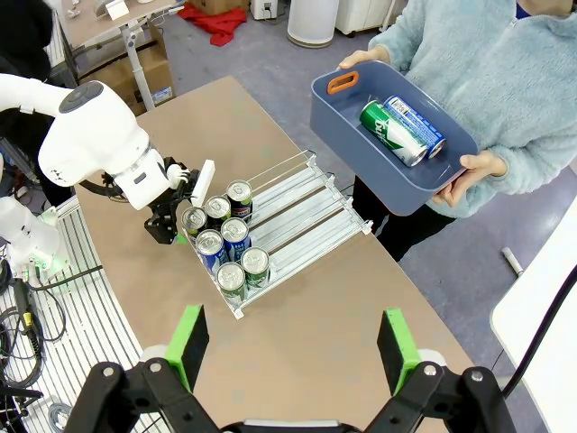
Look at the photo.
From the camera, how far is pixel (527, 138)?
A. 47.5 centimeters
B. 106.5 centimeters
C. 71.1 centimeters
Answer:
A
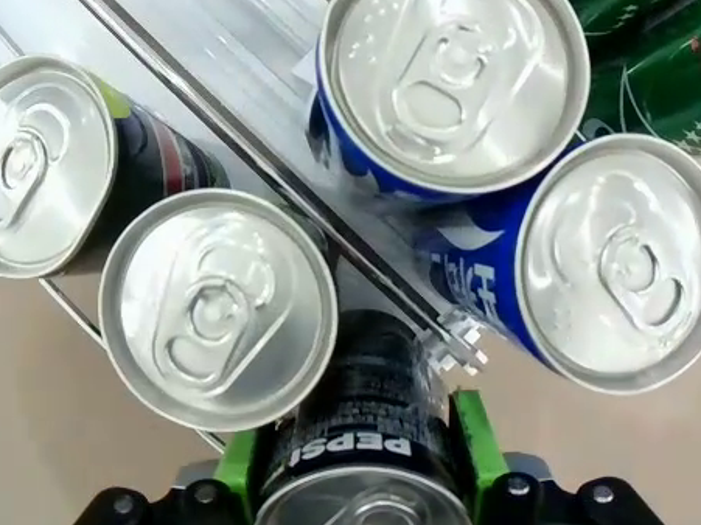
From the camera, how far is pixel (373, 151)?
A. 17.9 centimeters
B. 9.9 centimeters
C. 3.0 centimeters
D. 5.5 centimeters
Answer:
B
